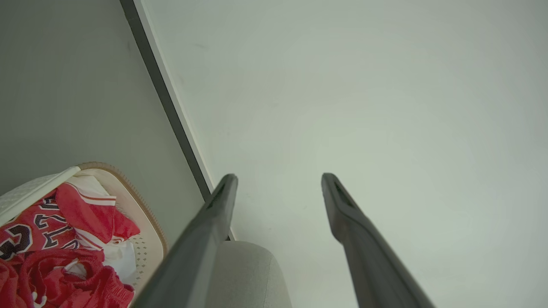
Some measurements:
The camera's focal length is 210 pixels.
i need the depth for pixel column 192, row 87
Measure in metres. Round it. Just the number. 0.66
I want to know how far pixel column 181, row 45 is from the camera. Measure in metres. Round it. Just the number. 0.60
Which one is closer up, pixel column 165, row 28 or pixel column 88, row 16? pixel column 88, row 16
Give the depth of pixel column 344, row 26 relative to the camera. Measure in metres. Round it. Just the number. 0.53
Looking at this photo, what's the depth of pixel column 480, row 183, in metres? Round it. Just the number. 0.71
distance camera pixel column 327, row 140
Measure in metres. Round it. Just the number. 0.70
